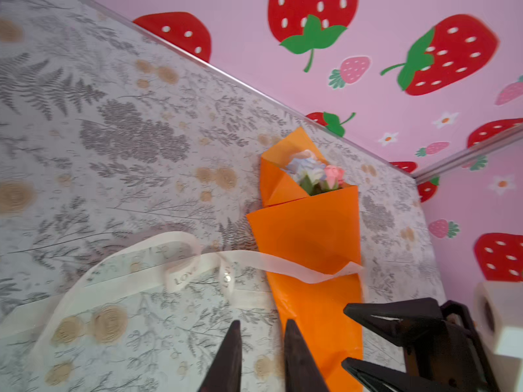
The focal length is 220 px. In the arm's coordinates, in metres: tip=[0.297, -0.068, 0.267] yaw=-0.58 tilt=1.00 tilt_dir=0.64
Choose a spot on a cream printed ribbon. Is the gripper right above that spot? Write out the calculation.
Cream printed ribbon: pixel (174, 274)
Where the gripper would land: (172, 322)
Gap right in the picture: about -0.008 m
Gap up in the picture: about 0.058 m
Picture right, in the arm's axes = (cos(yaw), sin(yaw)) = (cos(-0.58), sin(-0.58)) = (0.836, -0.548)
Picture up, in the arm's axes = (-sin(yaw), cos(yaw)) = (0.548, 0.836)
Move = gap right * picture right + gap up * picture up = -0.008 * (0.836, -0.548) + 0.058 * (0.548, 0.836) = (0.025, 0.053) m
Target = tip + move = (0.297, -0.068) + (0.025, 0.053) = (0.322, -0.015) m
Length of the move = sqrt(0.025^2 + 0.053^2) = 0.059 m
Lined up (within 0.02 m)? 0.059 >= 0.02, so no
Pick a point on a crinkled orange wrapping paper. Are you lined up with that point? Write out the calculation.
Crinkled orange wrapping paper: pixel (305, 229)
Where the gripper would land: (172, 322)
Gap right in the picture: about 0.211 m
Gap up in the picture: about 0.145 m
Picture right, in the arm's axes = (cos(yaw), sin(yaw)) = (cos(-0.58), sin(-0.58)) = (0.836, -0.548)
Picture up, in the arm's axes = (-sin(yaw), cos(yaw)) = (0.548, 0.836)
Move = gap right * picture right + gap up * picture up = 0.211 * (0.836, -0.548) + 0.145 * (0.548, 0.836) = (0.256, 0.006) m
Target = tip + move = (0.297, -0.068) + (0.256, 0.006) = (0.553, -0.062) m
Length of the move = sqrt(0.256^2 + 0.006^2) = 0.256 m
Lined up (within 0.02 m)? 0.256 >= 0.02, so no
